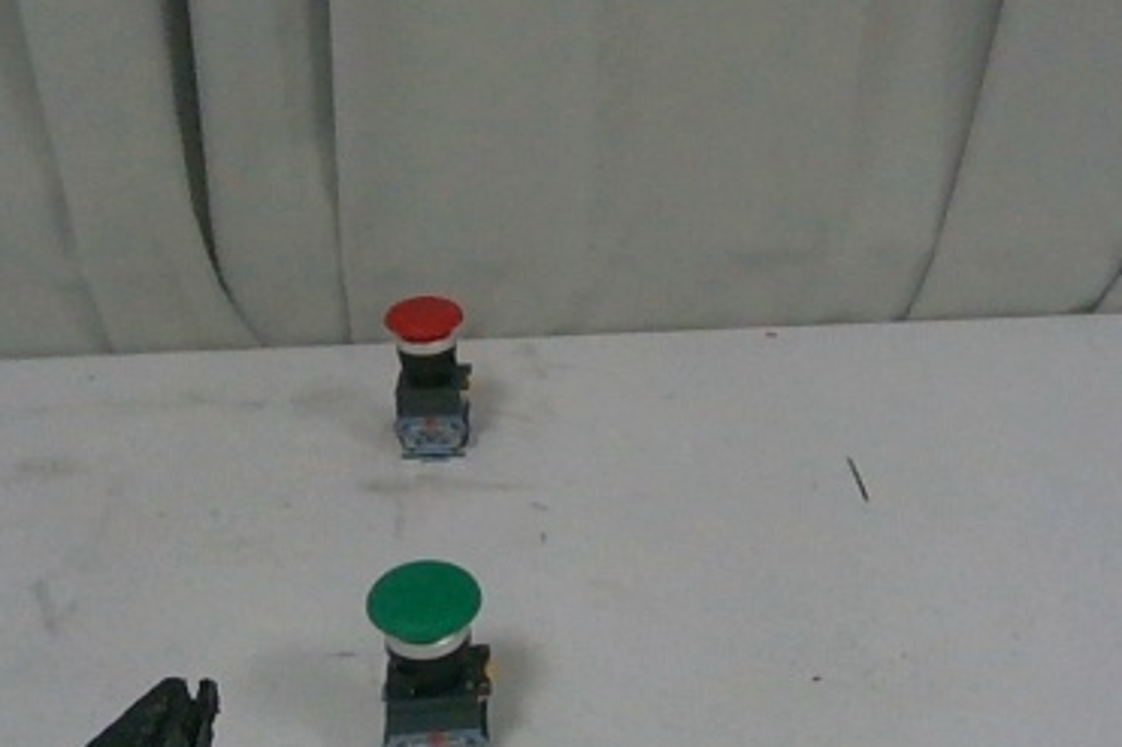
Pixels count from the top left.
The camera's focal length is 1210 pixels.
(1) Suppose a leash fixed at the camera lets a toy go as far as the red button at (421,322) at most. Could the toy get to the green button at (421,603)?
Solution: yes
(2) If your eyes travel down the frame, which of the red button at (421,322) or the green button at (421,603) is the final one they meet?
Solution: the green button
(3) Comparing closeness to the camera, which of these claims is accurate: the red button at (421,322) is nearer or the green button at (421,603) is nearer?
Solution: the green button is nearer
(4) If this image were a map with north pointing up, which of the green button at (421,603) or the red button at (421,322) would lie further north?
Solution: the red button
